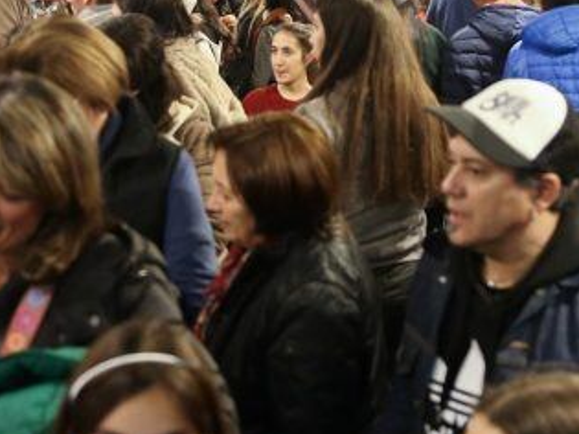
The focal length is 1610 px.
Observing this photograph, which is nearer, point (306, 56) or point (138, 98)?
point (138, 98)

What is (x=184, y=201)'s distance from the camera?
3538 millimetres

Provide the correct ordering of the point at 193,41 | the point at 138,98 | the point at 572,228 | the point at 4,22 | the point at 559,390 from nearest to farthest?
the point at 559,390 < the point at 572,228 < the point at 138,98 < the point at 193,41 < the point at 4,22

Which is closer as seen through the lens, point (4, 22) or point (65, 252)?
point (65, 252)

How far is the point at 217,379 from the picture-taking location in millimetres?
2390

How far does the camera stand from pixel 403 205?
4.13m

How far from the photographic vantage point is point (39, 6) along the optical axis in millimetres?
8203

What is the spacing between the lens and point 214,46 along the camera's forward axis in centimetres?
749

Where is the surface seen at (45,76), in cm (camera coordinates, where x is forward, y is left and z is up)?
(329, 50, 29)

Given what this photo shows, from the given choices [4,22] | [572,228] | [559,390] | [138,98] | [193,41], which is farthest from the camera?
[4,22]

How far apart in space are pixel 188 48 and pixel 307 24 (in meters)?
1.01

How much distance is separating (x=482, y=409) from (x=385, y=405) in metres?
0.82

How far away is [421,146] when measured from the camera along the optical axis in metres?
4.22

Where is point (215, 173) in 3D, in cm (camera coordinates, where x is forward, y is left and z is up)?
(320, 15, 9)

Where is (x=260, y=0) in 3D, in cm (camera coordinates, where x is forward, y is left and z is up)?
(817, 15, 110)

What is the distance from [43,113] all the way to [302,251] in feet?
2.30

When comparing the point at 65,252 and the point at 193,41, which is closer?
the point at 65,252

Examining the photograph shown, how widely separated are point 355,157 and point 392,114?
158 mm

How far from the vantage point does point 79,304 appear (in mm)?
2564

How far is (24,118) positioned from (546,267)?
90 cm

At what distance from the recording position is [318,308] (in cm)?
304

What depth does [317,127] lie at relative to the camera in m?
3.25

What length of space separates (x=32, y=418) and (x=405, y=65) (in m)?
2.22
